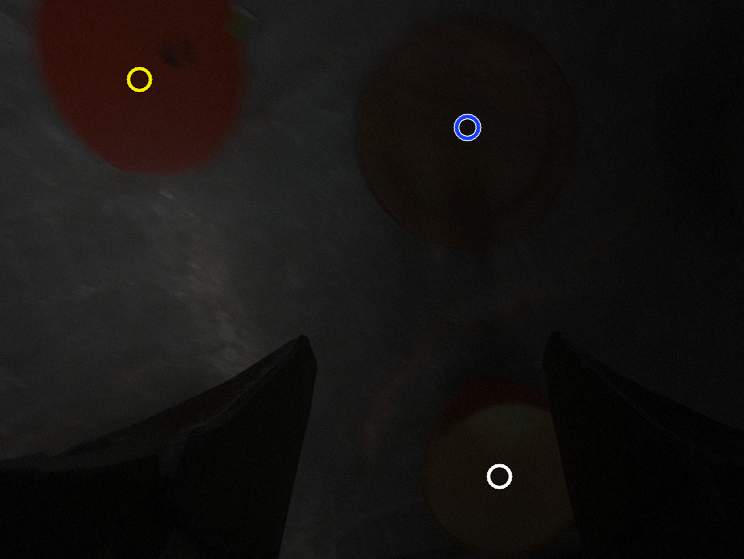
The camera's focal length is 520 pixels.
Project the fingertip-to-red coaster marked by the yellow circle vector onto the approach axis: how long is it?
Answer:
10.7 centimetres.
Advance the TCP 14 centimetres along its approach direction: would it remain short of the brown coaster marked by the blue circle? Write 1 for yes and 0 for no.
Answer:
0
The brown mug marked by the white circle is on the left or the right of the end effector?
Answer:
Right.
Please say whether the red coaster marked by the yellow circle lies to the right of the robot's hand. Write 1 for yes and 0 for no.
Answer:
0
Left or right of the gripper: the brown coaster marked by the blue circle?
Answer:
Right.
